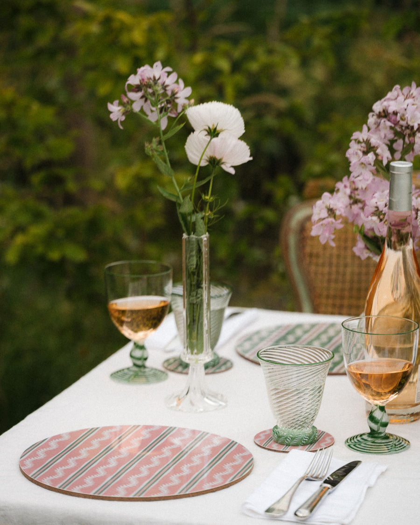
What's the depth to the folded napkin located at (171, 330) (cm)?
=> The folded napkin located at (171, 330) sits about 182.5 cm away.
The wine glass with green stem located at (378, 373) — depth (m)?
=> About 1.338 m from the camera.
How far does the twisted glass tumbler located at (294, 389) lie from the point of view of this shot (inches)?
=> About 52.4 in.
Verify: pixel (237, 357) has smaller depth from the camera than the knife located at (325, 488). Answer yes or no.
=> no
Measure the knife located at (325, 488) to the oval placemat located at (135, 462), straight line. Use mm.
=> roughly 233 mm
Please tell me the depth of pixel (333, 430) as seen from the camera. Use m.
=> 1.404 m.
